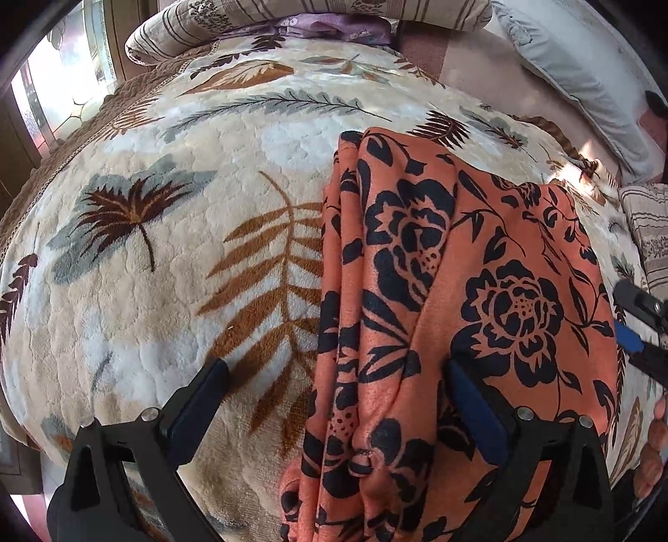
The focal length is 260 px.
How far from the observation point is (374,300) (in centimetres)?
9.0

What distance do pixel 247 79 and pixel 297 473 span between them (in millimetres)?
412

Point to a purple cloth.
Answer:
[317, 27]

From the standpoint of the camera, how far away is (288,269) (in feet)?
0.45

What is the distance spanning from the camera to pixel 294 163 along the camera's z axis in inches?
7.18

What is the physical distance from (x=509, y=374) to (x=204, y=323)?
0.15 metres

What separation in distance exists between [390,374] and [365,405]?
0.043ft

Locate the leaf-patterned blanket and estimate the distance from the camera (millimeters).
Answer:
(166, 292), 120 millimeters

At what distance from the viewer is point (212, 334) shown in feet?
0.38

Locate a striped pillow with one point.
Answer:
[296, 6]

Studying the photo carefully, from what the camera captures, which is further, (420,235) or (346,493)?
(420,235)

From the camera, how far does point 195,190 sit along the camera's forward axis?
156mm

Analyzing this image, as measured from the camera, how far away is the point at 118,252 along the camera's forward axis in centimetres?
12.3

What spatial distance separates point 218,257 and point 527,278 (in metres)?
0.17

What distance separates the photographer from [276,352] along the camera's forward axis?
4.56 inches

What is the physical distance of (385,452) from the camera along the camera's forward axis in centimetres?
6.6

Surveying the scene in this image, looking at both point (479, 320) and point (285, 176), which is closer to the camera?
point (479, 320)

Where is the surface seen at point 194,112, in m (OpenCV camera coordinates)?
(-0.157, -0.197, 0.210)

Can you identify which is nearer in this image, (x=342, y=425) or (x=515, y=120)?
(x=342, y=425)

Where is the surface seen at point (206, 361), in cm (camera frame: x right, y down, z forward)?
(-6.1, 3.6, 10.9)
